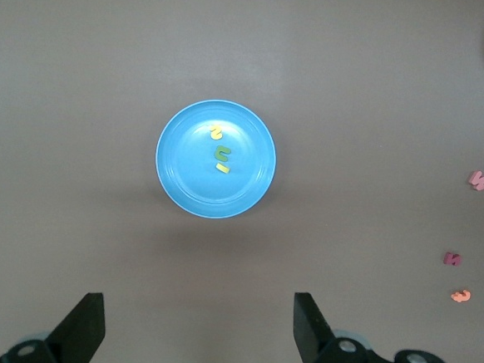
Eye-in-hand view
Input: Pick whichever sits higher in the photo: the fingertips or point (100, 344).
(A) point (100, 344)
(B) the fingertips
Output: B
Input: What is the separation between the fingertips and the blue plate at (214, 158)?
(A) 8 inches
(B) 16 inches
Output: B
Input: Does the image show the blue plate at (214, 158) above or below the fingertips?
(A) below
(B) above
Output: B
